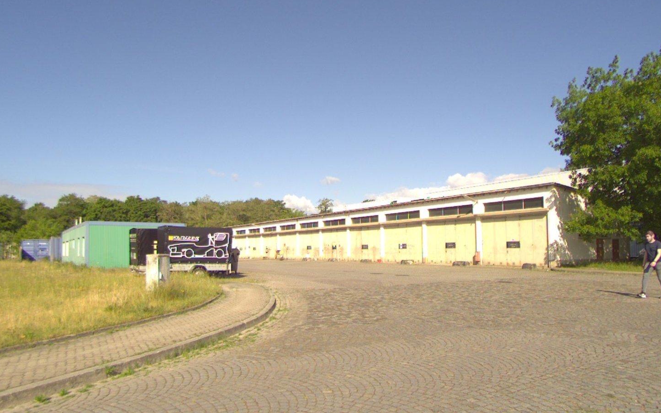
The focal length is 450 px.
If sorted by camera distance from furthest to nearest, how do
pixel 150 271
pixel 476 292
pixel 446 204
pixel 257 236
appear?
pixel 257 236
pixel 446 204
pixel 476 292
pixel 150 271

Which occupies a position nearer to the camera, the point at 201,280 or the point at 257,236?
the point at 201,280

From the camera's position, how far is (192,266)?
1791cm

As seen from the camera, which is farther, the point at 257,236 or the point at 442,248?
the point at 257,236

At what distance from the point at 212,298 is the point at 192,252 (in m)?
8.64

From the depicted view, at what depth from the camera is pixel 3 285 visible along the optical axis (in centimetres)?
1033

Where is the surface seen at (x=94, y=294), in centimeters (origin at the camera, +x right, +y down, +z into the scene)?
(-524, 187, 952)

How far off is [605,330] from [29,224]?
67.3 m

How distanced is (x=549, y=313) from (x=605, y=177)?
2172 cm

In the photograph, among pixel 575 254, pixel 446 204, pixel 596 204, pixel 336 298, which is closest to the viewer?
pixel 336 298

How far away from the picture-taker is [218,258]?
2018 cm

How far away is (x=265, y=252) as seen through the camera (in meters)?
70.6

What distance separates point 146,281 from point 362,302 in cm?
556

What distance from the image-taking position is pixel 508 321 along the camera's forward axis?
8895 millimetres

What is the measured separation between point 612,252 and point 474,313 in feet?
106

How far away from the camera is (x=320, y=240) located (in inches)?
2243

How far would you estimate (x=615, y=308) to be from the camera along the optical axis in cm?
1074

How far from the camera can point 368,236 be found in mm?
48908

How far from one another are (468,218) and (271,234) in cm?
3725

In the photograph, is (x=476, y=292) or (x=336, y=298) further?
(x=476, y=292)

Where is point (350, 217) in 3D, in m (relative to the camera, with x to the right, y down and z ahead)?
(2.20, 1.27, 52.45)

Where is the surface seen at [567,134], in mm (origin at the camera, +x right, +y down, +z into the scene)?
(16129, -4708, 32439)

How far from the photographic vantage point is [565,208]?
33257 mm
